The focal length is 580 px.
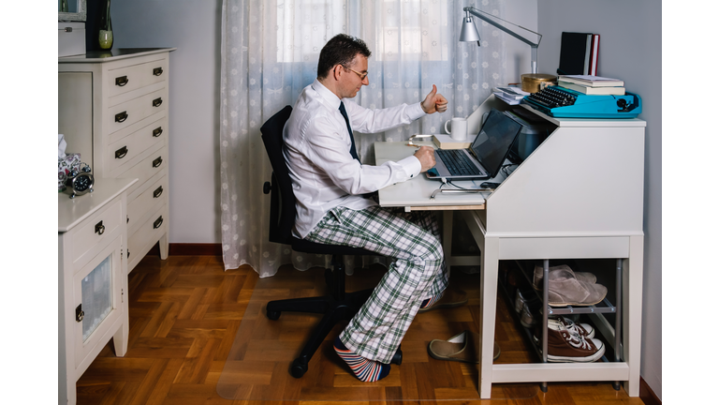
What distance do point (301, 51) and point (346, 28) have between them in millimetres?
246

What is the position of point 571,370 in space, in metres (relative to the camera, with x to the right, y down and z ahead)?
(0.75, 0.60, 2.06)

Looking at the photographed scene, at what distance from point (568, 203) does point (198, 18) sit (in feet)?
6.94

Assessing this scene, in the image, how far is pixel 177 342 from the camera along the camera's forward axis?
2.40 metres

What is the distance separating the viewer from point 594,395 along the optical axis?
204 cm

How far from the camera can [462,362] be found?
2.27 m

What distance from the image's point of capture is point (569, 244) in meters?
1.96

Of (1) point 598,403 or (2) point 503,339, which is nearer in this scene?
(1) point 598,403

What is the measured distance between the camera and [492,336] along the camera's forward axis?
2029 millimetres

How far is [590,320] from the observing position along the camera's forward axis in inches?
94.7

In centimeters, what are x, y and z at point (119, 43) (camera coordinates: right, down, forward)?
(-126, -84, 306)

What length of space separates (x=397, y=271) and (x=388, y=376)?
1.33 ft

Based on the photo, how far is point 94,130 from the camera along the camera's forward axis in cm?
232

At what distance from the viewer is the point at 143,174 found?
2801mm

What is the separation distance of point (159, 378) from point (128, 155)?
1.01 meters

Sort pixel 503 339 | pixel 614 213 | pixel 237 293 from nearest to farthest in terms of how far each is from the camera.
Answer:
pixel 614 213
pixel 503 339
pixel 237 293

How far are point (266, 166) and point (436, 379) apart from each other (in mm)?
1438

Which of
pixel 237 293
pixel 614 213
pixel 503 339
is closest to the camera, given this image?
pixel 614 213

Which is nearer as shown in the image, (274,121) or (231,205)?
(274,121)

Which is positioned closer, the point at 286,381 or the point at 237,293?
the point at 286,381

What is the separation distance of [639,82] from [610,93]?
4.4 inches

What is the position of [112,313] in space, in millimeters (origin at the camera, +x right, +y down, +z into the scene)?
(-911, 410, 2146)

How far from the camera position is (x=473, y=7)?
2.65 metres
